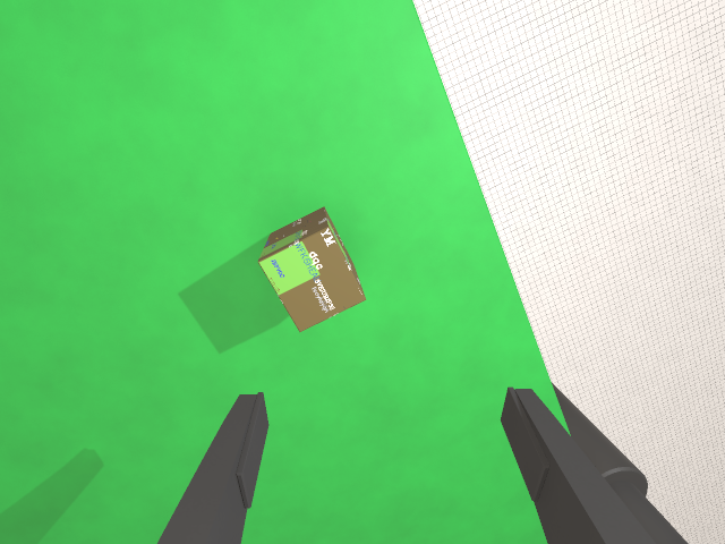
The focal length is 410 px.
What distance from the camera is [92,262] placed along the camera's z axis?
377 millimetres

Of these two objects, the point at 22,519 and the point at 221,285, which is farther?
the point at 22,519

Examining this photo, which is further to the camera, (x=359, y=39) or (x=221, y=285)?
(x=221, y=285)

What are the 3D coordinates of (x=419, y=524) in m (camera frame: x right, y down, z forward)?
(0.073, 0.324, 0.523)

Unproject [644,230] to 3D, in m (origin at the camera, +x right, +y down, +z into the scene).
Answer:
(0.989, -0.145, 1.432)

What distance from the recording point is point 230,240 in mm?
386

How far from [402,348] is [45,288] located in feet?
1.151

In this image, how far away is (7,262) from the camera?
1.208 ft

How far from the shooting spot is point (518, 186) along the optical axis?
4.359ft

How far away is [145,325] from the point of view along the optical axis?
40.1cm

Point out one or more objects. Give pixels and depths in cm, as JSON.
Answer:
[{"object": "box", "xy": [310, 270], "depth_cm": 30.2}]

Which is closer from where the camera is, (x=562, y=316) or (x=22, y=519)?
(x=22, y=519)

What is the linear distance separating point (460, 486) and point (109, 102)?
0.557 m

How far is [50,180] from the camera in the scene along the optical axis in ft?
1.156

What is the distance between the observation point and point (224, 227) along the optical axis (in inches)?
15.03

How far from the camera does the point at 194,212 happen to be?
14.75 inches

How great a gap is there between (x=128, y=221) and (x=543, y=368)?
463mm

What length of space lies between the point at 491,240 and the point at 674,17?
1.360m
